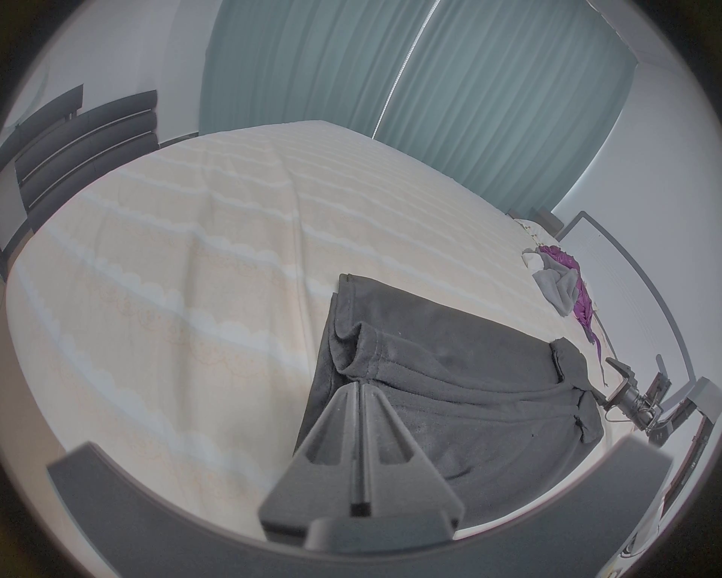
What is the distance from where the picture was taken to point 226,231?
17.4cm

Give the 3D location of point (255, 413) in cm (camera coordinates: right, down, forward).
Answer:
(-6.3, 7.5, 9.7)

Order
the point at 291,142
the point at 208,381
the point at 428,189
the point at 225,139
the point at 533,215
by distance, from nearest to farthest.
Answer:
1. the point at 208,381
2. the point at 225,139
3. the point at 291,142
4. the point at 428,189
5. the point at 533,215

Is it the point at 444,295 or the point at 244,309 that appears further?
the point at 444,295

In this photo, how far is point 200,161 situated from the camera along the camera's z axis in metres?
0.25

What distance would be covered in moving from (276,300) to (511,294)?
41.9cm

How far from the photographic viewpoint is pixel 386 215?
12.62 inches

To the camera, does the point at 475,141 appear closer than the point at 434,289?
No

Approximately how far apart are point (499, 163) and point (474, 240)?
4.562 ft

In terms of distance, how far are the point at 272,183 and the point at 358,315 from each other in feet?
0.81

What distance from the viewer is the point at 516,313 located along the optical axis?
0.30 metres

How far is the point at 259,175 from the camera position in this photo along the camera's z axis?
26.9cm

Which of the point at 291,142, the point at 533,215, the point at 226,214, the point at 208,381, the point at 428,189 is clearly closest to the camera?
the point at 208,381

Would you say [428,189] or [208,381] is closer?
[208,381]

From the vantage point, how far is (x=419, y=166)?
850mm

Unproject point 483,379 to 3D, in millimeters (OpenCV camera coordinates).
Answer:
(127, 93, 170)

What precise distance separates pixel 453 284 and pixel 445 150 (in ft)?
4.80

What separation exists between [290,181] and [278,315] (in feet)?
0.78

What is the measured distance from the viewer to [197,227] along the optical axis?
0.16m

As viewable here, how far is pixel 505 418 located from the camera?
147 mm

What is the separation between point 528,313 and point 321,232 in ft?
1.39

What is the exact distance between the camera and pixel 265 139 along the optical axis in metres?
0.41

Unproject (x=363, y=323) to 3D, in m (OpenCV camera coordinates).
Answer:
(0.003, 0.027, 0.149)
